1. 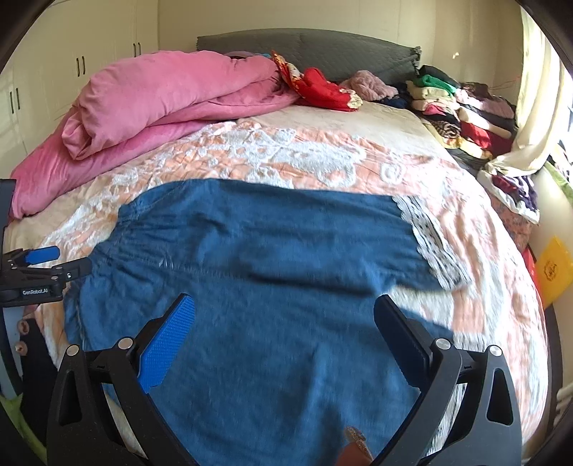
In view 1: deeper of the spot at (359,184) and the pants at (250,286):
The spot at (359,184)
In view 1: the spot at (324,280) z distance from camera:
8.5 in
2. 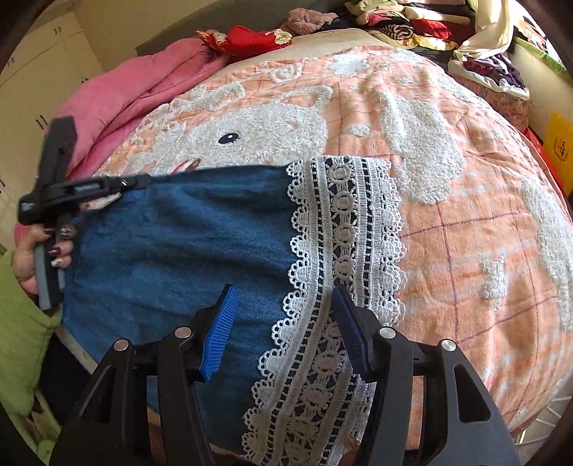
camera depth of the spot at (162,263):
6.2 in
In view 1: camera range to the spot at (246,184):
13.2 in
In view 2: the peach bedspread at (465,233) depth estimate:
4.4 in
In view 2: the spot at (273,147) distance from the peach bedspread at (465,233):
7.3 in
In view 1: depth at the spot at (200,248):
9.7 in
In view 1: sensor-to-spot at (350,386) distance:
5.9 in
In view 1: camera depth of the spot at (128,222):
10.6 in
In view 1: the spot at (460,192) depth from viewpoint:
16.0 in
